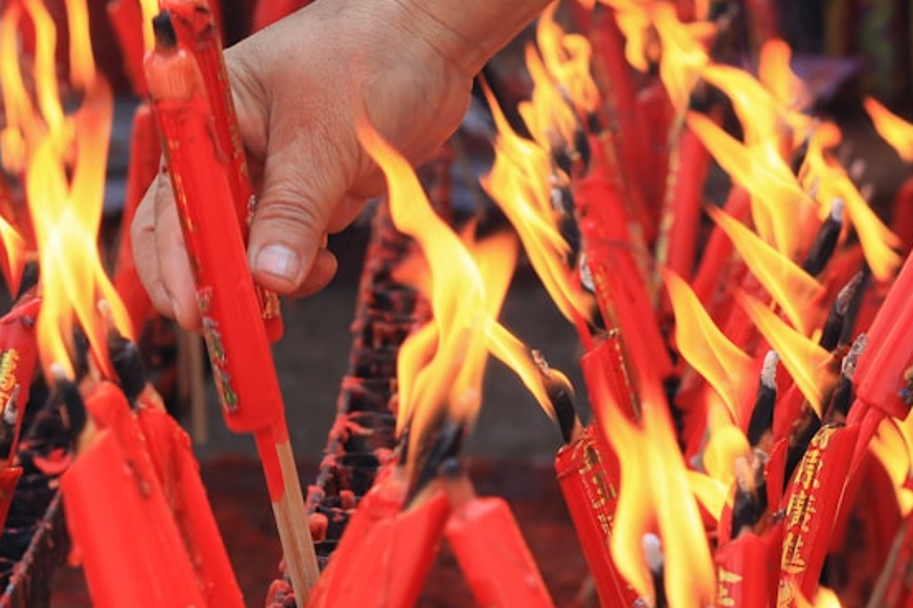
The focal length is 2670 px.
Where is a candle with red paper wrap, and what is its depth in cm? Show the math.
Location: (226, 292)
Edges: (157, 20), (305, 593)
Span in pixels = √((305 − 157)² + (593 − 20)²) = 592 px
True span ≈ 23.0 cm
Distance from the camera = focal length × true span / span in pixels = 2670 × 23.0 / 592 = 103.7 cm
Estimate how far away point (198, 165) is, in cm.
102.5
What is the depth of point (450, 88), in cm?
127.1
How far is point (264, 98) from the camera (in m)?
1.237
